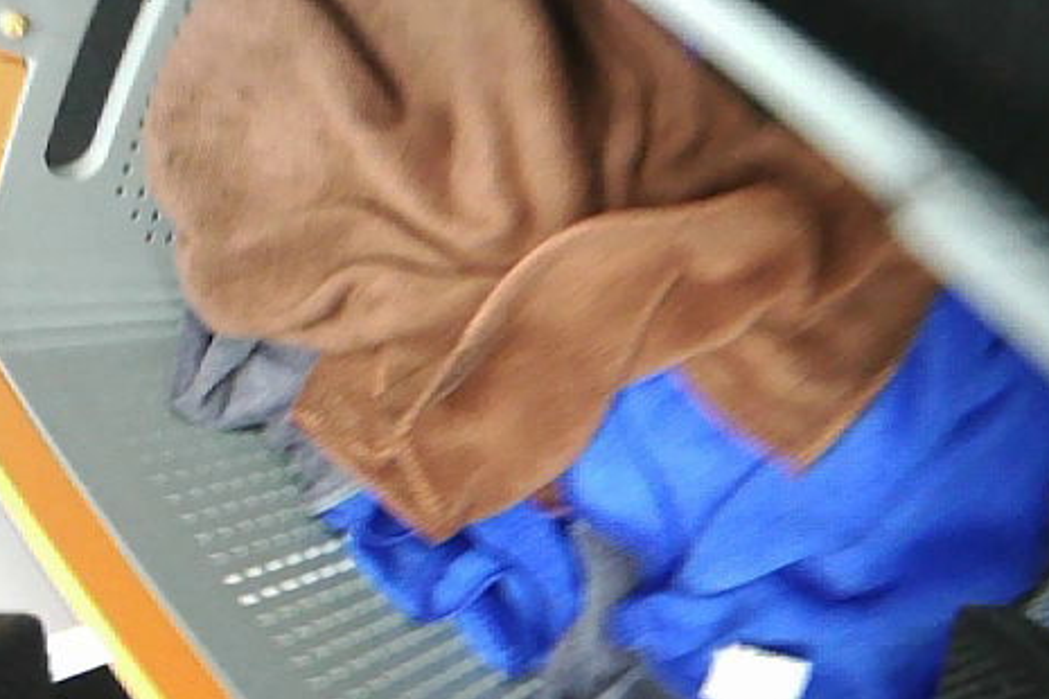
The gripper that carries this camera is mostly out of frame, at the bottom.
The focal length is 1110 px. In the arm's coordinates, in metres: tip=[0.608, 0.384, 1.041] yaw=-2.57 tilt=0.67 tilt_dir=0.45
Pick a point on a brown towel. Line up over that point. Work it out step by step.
Brown towel: pixel (443, 170)
Where the gripper would land: (1024, 333)
Error right in the picture: about -0.178 m
Error up in the picture: about 0.031 m
Picture right, in the arm's axes = (cos(yaw), sin(yaw)) = (cos(-2.57), sin(-2.57)) = (-0.841, -0.541)
Picture up, in the arm's axes = (-sin(yaw), cos(yaw)) = (0.541, -0.841)
Move = error right * picture right + error up * picture up = -0.178 * (-0.841, -0.541) + 0.031 * (0.541, -0.841) = (0.166, 0.070) m
New position = tip + move = (0.608, 0.384) + (0.166, 0.070) = (0.774, 0.454) m
Length of the move = sqrt(0.166^2 + 0.070^2) = 0.180 m
Lined up to begin with (within 0.02 m)? 0.180 >= 0.02, so no
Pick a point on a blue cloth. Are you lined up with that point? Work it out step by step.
Blue cloth: pixel (840, 564)
Where the gripper would land: (1024, 333)
Error right in the picture: about -0.035 m
Error up in the picture: about -0.071 m
Picture right, in the arm's axes = (cos(yaw), sin(yaw)) = (cos(-2.57), sin(-2.57)) = (-0.841, -0.541)
Picture up, in the arm's axes = (-sin(yaw), cos(yaw)) = (0.541, -0.841)
Move = error right * picture right + error up * picture up = -0.035 * (-0.841, -0.541) + (-0.071) * (0.541, -0.841) = (-0.009, 0.079) m
New position = tip + move = (0.608, 0.384) + (-0.009, 0.079) = (0.599, 0.463) m
Length of the move = sqrt((-0.009)^2 + 0.079^2) = 0.080 m
Lined up (within 0.02 m)? 0.080 >= 0.02, so no
